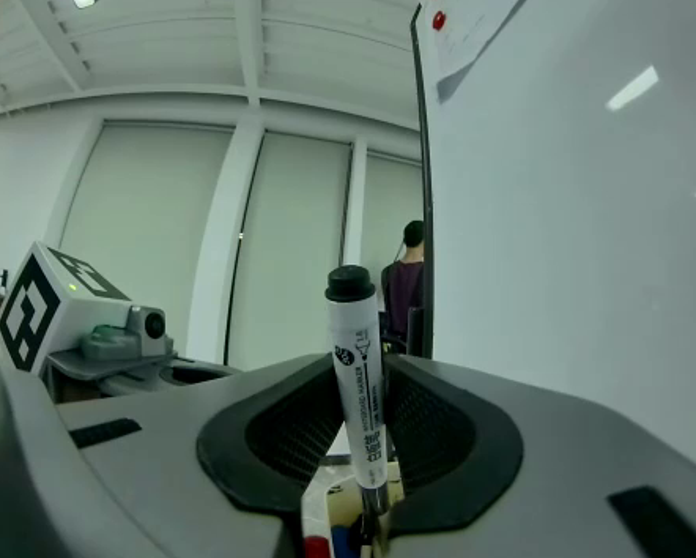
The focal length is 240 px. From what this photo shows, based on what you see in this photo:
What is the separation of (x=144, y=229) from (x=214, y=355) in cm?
99.7

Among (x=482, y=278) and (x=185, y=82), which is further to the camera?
(x=185, y=82)

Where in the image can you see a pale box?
(339, 508)

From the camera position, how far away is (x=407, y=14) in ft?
2.65

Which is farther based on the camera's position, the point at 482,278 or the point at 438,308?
the point at 438,308

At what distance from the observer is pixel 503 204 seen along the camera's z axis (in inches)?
6.02

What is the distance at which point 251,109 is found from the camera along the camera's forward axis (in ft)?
4.46

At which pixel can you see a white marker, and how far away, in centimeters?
(359,383), 9.3 centimeters

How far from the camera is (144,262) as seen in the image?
53.66 inches

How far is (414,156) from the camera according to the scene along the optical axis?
1.63 meters

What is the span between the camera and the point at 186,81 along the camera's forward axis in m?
1.23

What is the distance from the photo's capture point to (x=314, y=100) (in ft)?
4.43

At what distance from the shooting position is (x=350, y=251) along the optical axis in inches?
59.58

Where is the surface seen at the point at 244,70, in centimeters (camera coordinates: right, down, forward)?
(-68.8, -127.6, 109.1)

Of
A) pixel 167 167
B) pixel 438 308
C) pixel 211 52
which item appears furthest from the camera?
pixel 167 167

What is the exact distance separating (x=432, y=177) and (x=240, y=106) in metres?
1.78

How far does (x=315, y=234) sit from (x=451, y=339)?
4.660 ft

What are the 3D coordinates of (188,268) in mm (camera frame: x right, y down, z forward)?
(-1035, -34, 1409)

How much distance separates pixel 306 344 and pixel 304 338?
4.2cm
